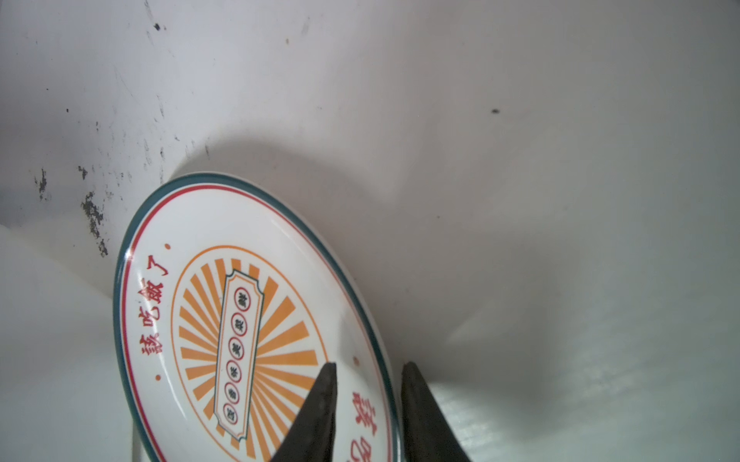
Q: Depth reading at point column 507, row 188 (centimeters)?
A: 8.0 cm.
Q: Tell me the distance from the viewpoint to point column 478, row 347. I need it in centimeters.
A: 8.9 cm.
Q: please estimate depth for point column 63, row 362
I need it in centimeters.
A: 23.9 cm.
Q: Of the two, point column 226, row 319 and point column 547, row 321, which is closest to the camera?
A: Point column 547, row 321.
